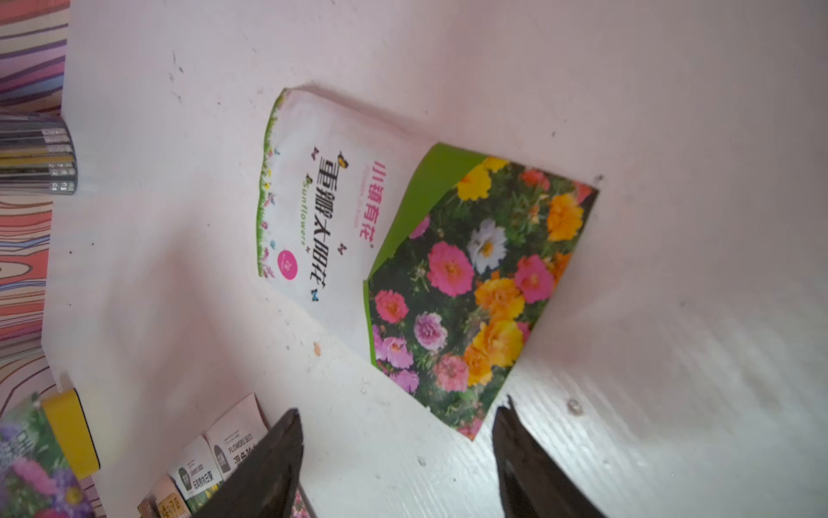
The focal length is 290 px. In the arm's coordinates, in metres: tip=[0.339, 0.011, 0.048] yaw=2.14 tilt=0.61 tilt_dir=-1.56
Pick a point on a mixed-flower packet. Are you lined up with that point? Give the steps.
Mixed-flower packet: at (425, 269)
Going straight down, the gripper lands at: (446, 369)
Gap right in the picture ≈ -0.009 m
Gap up in the picture ≈ 0.041 m
Picture right, in the arm's axes = (cos(yaw), sin(yaw)) = (cos(2.14), sin(2.14)) = (-0.539, 0.842)
Picture up, in the arm's axes = (-sin(yaw), cos(yaw)) = (-0.842, -0.539)
Move = gap right × picture right + gap up × picture up = -0.009 × (-0.539, 0.842) + 0.041 × (-0.842, -0.539) = (-0.030, -0.030) m
New position = tip + move = (0.339, 0.011) + (-0.030, -0.030) = (0.309, -0.019) m
Length of the move = √((-0.030)² + (-0.030)²) = 0.042 m
Lined up (within 0.02 m)? 0.042 ≥ 0.02, so no
